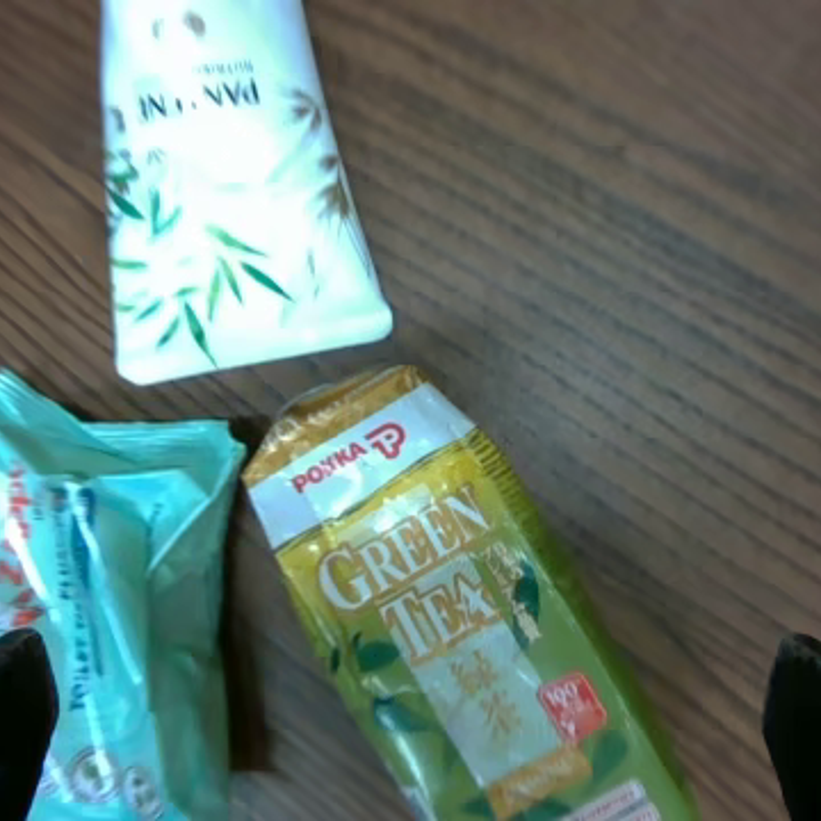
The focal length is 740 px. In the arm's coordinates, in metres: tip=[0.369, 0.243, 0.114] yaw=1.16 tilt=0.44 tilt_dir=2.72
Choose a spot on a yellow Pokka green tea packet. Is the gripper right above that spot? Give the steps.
Yellow Pokka green tea packet: at (493, 698)
Going straight down, the gripper lands at: (404, 556)
Error right in the image: about 0.021 m
Error up in the image: about -0.033 m
Image right, in the arm's axes = (cos(yaw), sin(yaw)) = (cos(1.16), sin(1.16)) = (0.399, 0.917)
Image up, in the arm's axes = (-sin(yaw), cos(yaw)) = (-0.917, 0.399)
Move = error right * image right + error up * image up = 0.021 * (0.399, 0.917) + (-0.033) * (-0.917, 0.399) = (0.039, 0.006) m
Target = tip + move = (0.369, 0.243) + (0.039, 0.006) = (0.408, 0.249) m
Length of the move = sqrt(0.039^2 + 0.006^2) = 0.039 m
Lined up (within 0.02 m)? 0.039 >= 0.02, so no
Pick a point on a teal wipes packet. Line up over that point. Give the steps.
Teal wipes packet: at (99, 498)
Going straight down, the gripper lands at: (404, 556)
Error right in the image: about -0.075 m
Error up in the image: about 0.013 m
Image right, in the arm's axes = (cos(yaw), sin(yaw)) = (cos(1.16), sin(1.16)) = (0.399, 0.917)
Image up, in the arm's axes = (-sin(yaw), cos(yaw)) = (-0.917, 0.399)
Move = error right * image right + error up * image up = -0.075 * (0.399, 0.917) + 0.013 * (-0.917, 0.399) = (-0.042, -0.064) m
Target = tip + move = (0.369, 0.243) + (-0.042, -0.064) = (0.327, 0.179) m
Length of the move = sqrt((-0.042)^2 + (-0.064)^2) = 0.077 m
Lined up before moving (within 0.02 m)? 0.077 >= 0.02, so no
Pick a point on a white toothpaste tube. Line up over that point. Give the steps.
White toothpaste tube: at (245, 288)
Going straight down, the gripper lands at: (404, 556)
Error right in the image: about -0.043 m
Error up in the image: about 0.068 m
Image right, in the arm's axes = (cos(yaw), sin(yaw)) = (cos(1.16), sin(1.16)) = (0.399, 0.917)
Image up, in the arm's axes = (-sin(yaw), cos(yaw)) = (-0.917, 0.399)
Move = error right * image right + error up * image up = -0.043 * (0.399, 0.917) + 0.068 * (-0.917, 0.399) = (-0.080, -0.012) m
Target = tip + move = (0.369, 0.243) + (-0.080, -0.012) = (0.289, 0.231) m
Length of the move = sqrt((-0.080)^2 + (-0.012)^2) = 0.081 m
Lined up before moving (within 0.02 m)? 0.081 >= 0.02, so no
